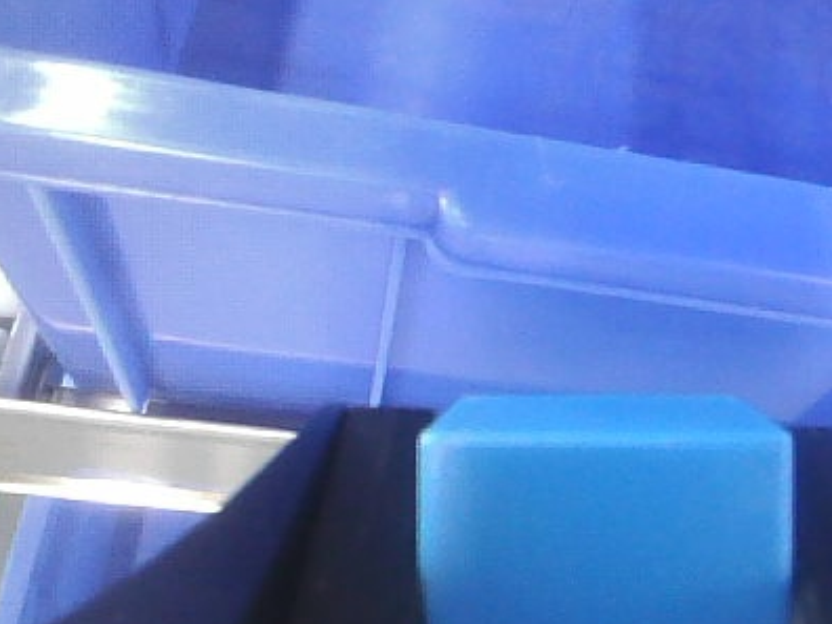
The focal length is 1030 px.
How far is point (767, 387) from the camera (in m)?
0.269
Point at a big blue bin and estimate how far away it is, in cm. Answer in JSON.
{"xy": [830, 116], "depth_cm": 44.4}
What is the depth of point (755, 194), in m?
0.198
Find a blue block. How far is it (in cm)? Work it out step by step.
Pixel: (606, 536)
Opposite edges: (427, 602), (786, 602)
Apparent size = 786 - 427 = 359 px
Actual size ≈ 3.2 cm
Distance = focal length * actual size / apparent size = 1030 * 3.2 / 359 = 9.2 cm
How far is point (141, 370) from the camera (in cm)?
29.7
